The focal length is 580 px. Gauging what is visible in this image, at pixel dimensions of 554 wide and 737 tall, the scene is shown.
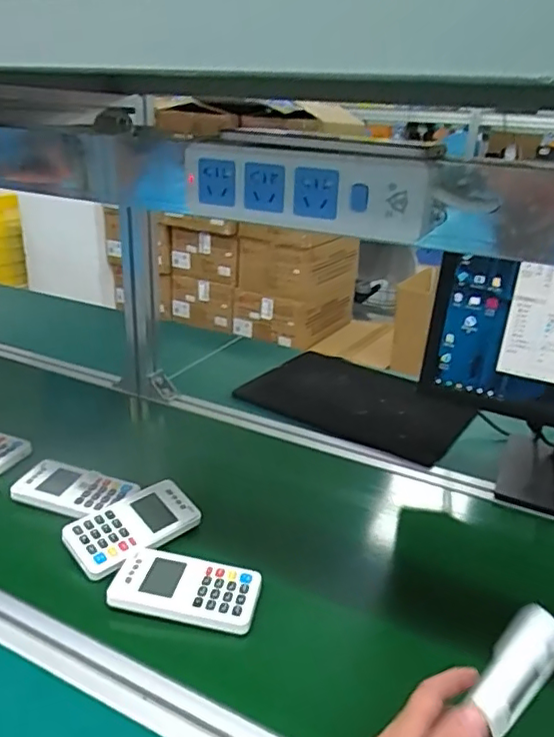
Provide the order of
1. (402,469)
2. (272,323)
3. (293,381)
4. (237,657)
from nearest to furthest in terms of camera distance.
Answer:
(237,657)
(402,469)
(293,381)
(272,323)

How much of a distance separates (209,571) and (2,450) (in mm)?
372

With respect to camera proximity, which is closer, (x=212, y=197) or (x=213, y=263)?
(x=212, y=197)

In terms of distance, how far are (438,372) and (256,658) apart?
44.4 cm

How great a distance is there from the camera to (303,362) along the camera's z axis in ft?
3.835

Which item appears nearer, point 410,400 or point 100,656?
point 100,656

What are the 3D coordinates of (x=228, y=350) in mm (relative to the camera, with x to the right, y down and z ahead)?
(-103, -39, 1239)

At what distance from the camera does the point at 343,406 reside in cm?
100.0

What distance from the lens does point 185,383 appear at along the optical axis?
1084mm

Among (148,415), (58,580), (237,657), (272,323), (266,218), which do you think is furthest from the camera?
(272,323)

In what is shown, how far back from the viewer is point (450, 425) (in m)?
0.946

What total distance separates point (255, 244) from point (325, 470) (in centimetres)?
157.8

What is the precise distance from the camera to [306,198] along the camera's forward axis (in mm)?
430

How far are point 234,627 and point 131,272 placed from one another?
56.9 cm

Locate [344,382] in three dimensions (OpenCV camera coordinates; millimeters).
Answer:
(128, 27, 1104)

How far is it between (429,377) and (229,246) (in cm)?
164.5

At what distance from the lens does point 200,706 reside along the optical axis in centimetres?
46.8

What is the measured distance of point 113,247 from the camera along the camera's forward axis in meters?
2.535

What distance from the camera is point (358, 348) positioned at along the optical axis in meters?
2.456

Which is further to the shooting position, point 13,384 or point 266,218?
point 13,384

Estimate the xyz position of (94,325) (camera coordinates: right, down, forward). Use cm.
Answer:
(-45.1, -10.7, 143.8)

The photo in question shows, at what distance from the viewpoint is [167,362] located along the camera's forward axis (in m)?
1.116

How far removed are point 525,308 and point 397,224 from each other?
1.295 feet
